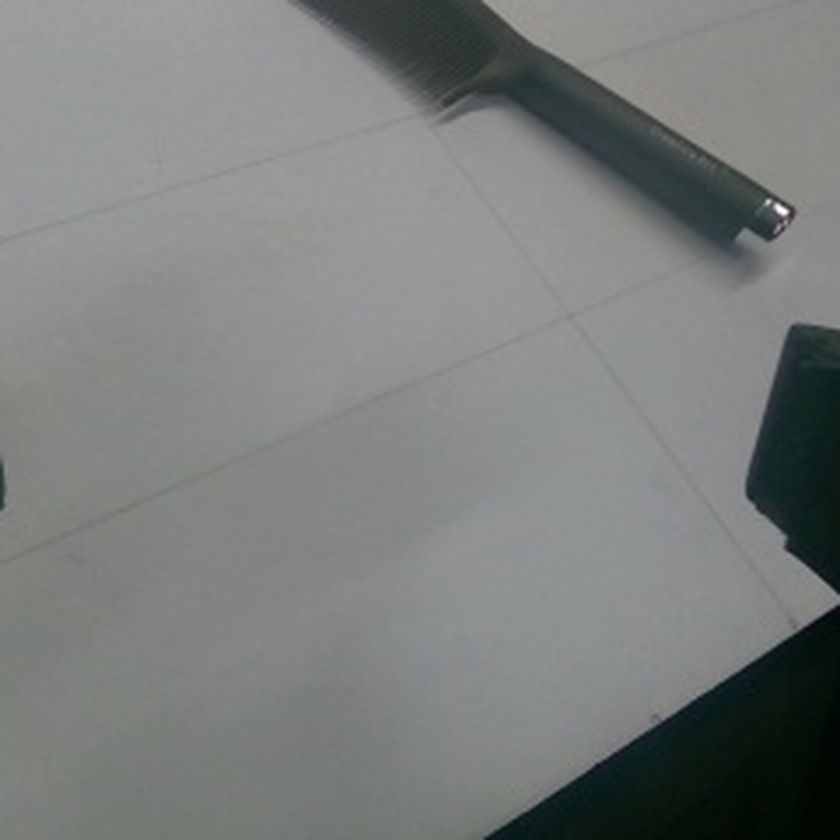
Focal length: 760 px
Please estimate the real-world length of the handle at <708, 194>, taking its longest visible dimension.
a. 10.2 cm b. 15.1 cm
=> a. 10.2 cm
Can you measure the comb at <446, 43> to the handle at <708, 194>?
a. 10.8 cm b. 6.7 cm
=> a. 10.8 cm
